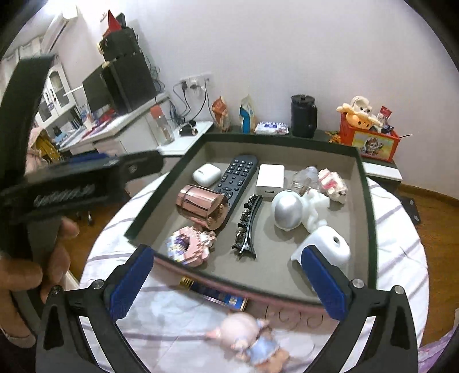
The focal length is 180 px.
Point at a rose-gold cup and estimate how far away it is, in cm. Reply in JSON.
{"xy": [201, 205], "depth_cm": 20.1}
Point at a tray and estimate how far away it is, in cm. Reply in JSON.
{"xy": [271, 279], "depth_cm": 17.9}
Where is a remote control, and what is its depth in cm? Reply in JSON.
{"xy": [235, 180], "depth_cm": 27.3}
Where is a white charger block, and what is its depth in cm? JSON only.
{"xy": [270, 182], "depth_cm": 24.7}
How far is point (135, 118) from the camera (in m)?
0.875
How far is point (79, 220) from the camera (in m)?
1.473
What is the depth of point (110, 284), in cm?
6.3
